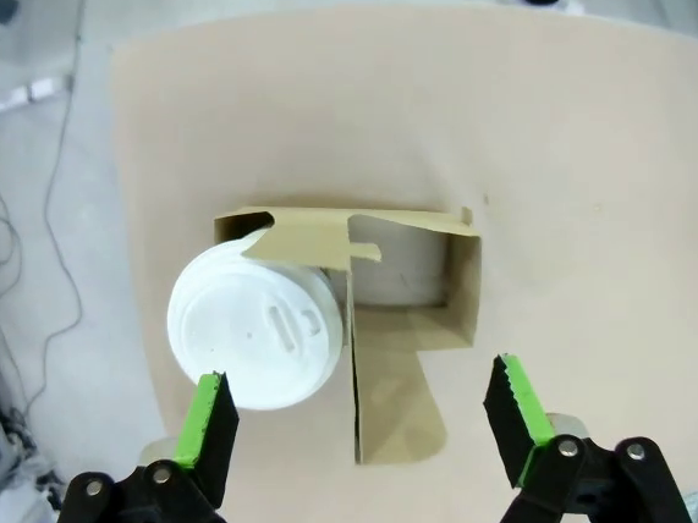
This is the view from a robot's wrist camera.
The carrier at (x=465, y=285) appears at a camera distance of 13 in.
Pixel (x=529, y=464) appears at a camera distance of 4 in.
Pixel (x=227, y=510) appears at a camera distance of 17 in.
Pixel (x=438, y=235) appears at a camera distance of 15 in.
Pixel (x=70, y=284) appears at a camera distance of 51 in.
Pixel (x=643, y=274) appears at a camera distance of 15 in.
